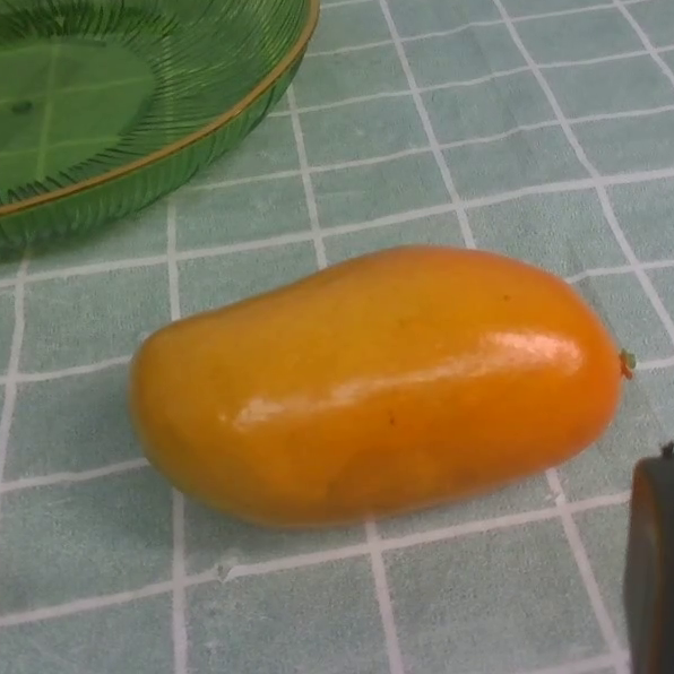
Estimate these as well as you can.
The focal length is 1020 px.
[request] Hey, how wide's the mango? (in centimetres)
[reply] Maybe 6.2 cm.
[request] Whats the length of the mango
(in centimetres)
[reply] I'd put the mango at 11.2 cm.
